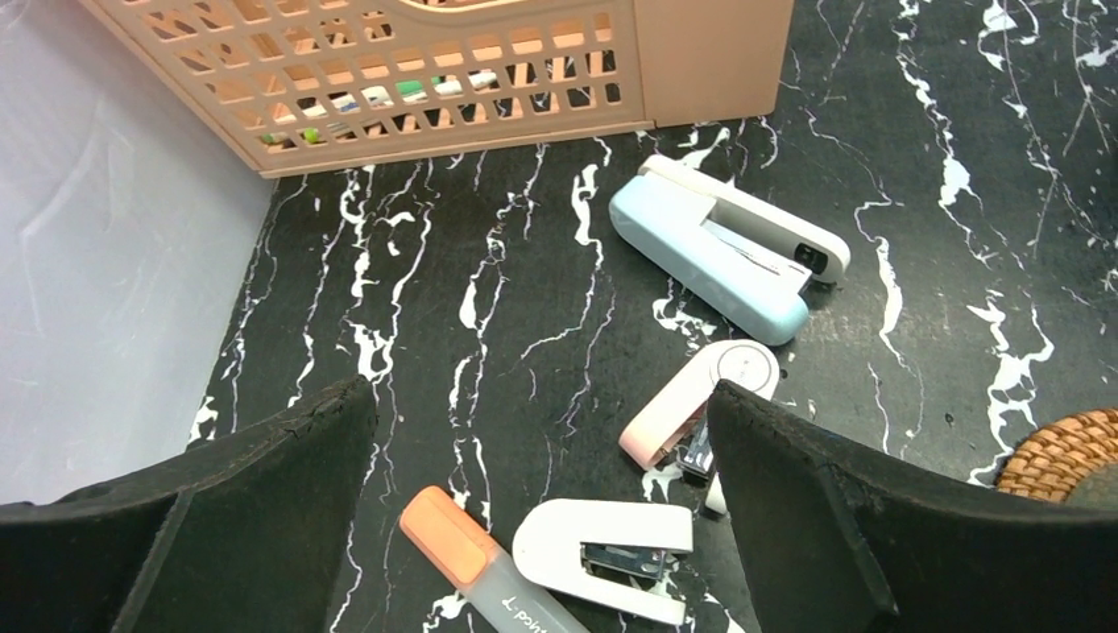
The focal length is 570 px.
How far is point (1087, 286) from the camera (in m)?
0.233
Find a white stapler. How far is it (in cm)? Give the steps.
Pixel: (607, 554)
Opposite edges: (513, 547), (663, 564)
Span in pixels = √((663 - 513)² + (564 - 547)²) = 151 px
Real span ≈ 5.5 cm
Depth = focal length · real span / span in pixels = 570 · 5.5 / 151 = 20.8 cm
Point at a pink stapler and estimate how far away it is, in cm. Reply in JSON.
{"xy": [692, 402], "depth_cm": 22.5}
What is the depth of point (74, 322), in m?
0.282
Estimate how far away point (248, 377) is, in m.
0.308
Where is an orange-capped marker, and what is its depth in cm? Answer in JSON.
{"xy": [475, 561], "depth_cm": 22.5}
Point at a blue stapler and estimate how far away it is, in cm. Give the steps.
Pixel: (725, 244)
Opposite edges: (639, 168), (799, 290)
Span in pixels = √((799 - 639)² + (290 - 168)²) = 201 px
Real span ≈ 9.5 cm
Depth = focal length · real span / span in pixels = 570 · 9.5 / 201 = 26.9 cm
